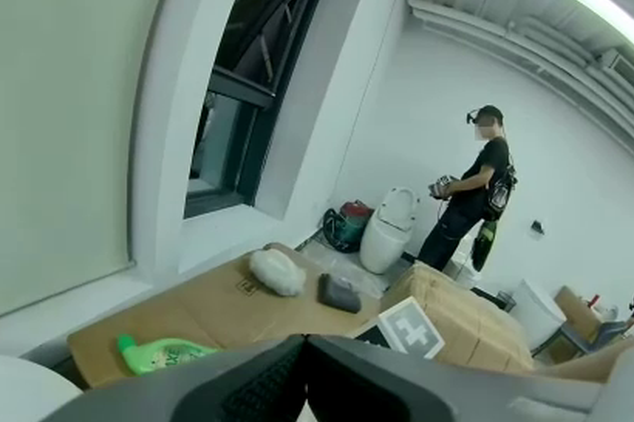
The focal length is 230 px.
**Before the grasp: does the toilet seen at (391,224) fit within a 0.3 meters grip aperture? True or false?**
False.

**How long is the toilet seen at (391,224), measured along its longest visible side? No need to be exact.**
0.9 meters.

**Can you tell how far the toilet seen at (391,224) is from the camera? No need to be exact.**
2.3 meters.

